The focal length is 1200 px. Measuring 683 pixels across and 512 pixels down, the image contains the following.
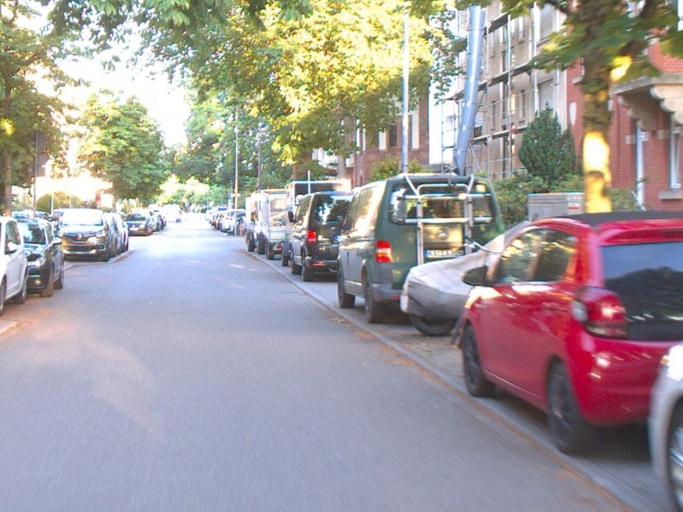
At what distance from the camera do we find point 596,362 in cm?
738

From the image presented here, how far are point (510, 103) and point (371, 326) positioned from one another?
27.1 metres

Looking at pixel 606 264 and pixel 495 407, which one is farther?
pixel 495 407

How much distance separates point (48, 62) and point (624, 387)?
28.4 m

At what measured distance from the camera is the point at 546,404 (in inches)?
327

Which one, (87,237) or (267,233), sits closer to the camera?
(87,237)

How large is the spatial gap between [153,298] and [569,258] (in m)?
13.7

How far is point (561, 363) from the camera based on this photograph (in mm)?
8003

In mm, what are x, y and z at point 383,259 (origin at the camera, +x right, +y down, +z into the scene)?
(563, 42, 16317)

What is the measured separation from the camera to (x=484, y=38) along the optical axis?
1648 inches

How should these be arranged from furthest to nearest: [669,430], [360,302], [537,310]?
1. [360,302]
2. [537,310]
3. [669,430]

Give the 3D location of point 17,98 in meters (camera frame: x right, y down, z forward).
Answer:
(-8.93, -4.15, 32.33)

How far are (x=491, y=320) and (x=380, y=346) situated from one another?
449 cm

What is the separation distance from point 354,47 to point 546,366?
30698 millimetres

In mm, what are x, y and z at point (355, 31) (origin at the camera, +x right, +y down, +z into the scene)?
(450, -6693, 37329)

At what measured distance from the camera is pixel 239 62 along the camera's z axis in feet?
131

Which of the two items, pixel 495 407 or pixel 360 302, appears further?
pixel 360 302

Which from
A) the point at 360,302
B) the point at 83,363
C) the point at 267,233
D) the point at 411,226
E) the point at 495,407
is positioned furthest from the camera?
the point at 267,233

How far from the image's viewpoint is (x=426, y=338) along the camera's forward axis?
14431 millimetres

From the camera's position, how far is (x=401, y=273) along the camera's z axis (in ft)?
53.1

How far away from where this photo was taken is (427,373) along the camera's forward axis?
38.0ft

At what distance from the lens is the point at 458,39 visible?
45522 mm

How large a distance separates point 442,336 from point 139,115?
65.8 meters
